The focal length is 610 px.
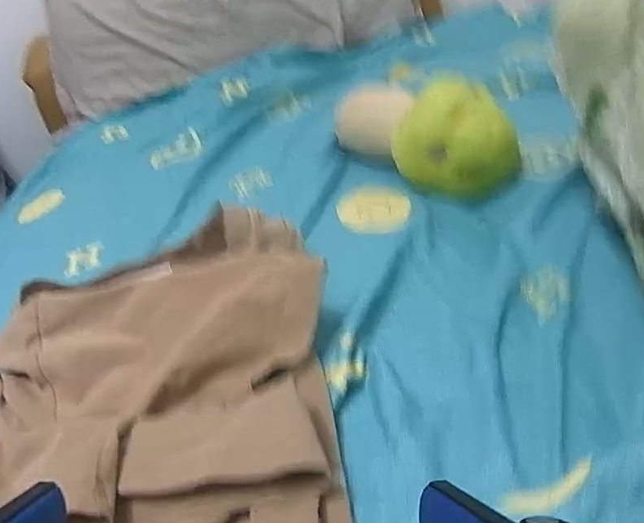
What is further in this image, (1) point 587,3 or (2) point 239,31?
(2) point 239,31

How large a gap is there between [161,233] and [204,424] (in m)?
0.328

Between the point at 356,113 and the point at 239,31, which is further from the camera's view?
the point at 239,31

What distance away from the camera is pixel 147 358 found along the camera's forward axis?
1.261ft

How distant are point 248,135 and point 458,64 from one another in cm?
35.1

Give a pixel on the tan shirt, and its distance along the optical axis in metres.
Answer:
(176, 395), 0.357 metres

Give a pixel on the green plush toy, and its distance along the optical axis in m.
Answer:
[459,136], 0.543 m

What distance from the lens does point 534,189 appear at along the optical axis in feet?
1.814

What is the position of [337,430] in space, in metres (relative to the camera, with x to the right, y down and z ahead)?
(0.010, 0.096, 0.342)

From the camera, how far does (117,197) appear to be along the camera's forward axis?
2.335 feet

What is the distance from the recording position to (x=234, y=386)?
35.9cm

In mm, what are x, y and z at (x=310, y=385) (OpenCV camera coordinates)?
(-7, 73, 358)

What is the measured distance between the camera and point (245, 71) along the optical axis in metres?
0.978

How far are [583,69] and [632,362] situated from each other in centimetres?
21.3

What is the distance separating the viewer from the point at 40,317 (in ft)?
1.309

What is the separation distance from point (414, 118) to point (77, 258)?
0.376 m

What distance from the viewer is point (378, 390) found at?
36.0 cm

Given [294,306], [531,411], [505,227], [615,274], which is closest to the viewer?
[531,411]

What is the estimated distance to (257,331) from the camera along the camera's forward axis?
373 millimetres
